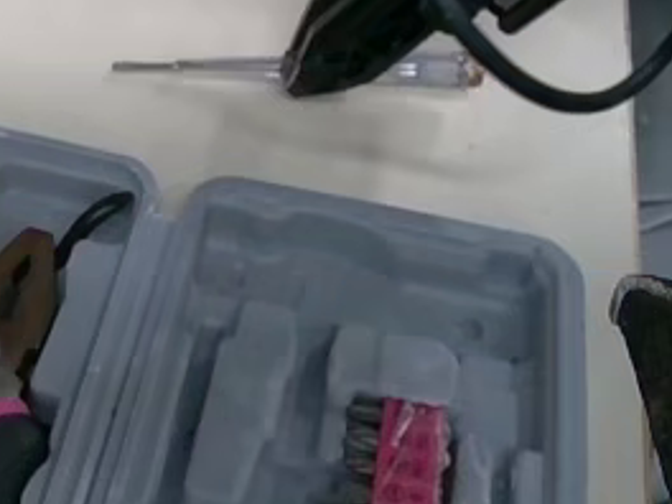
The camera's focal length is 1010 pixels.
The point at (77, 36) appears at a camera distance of 35.7cm.
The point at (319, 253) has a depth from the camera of 30.4cm.
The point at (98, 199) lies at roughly 30.5cm from the camera.
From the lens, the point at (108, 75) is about 34.7cm away.
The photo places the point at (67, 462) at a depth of 24.6cm.
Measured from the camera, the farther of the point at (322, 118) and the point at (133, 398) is the point at (322, 118).
